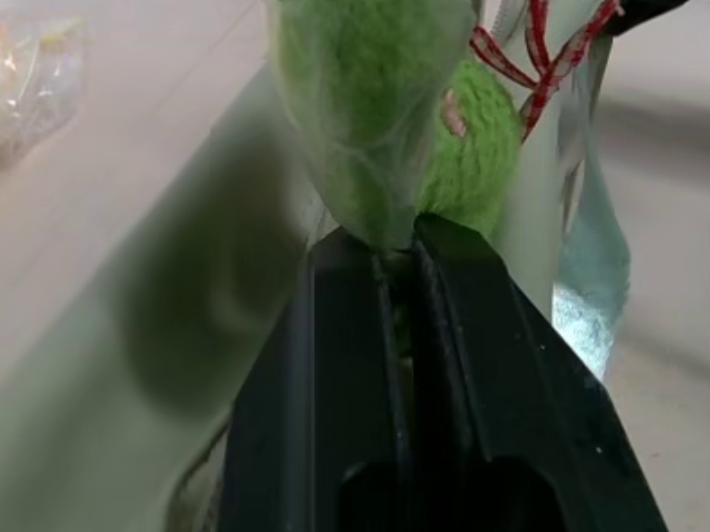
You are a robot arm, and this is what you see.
> Depth-wise, point 108,88 or the point at pixel 371,42: which comes first?
The point at pixel 371,42
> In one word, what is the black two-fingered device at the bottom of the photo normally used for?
Gripping
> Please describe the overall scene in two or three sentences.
Dark gripper fingers extend from the bottom of the view towards fuzzy green material, part of which lies behind translucent plastic. A red patterned ribbon and pale, greenish material are nearby, and some clear, crinkled plastic is visible at the upper left. The background is a pale surface, and parts of the image are blurred.
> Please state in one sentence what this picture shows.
The picture shows a close view of black gripper fingers at a fuzzy green item that is partly covered by translucent plastic.
